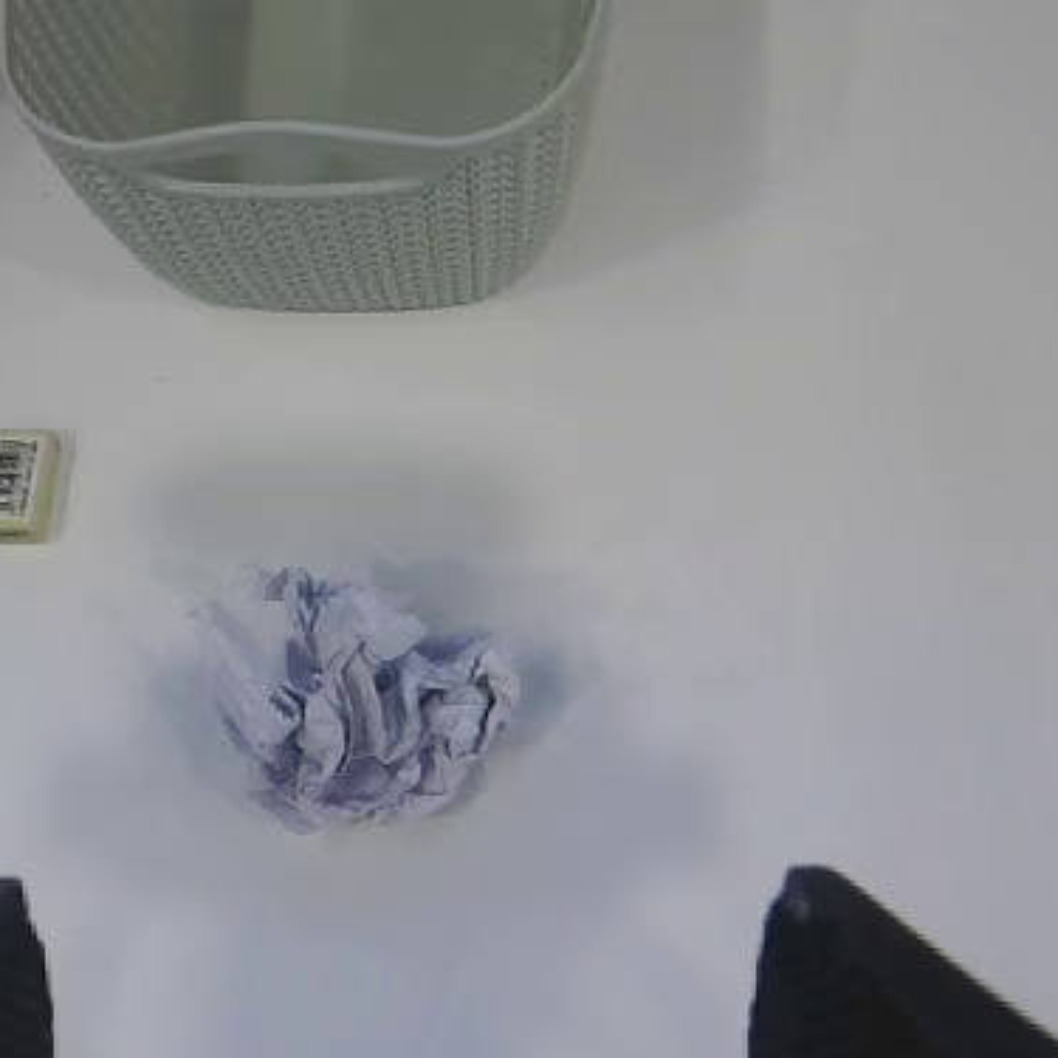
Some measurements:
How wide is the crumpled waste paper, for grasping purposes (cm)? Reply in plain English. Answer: The estimated width of the crumpled waste paper is 7.4 centimetres.
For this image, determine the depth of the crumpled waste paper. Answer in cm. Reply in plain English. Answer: Along the camera's viewing axis, the crumpled waste paper is 32.6 centimetres out.
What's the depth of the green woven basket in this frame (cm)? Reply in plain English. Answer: The distance between the lens and the green woven basket is 33.2 centimetres.
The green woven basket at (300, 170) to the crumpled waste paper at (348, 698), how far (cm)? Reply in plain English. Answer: The green woven basket and the crumpled waste paper sit about 12.6 centimetres from each other.
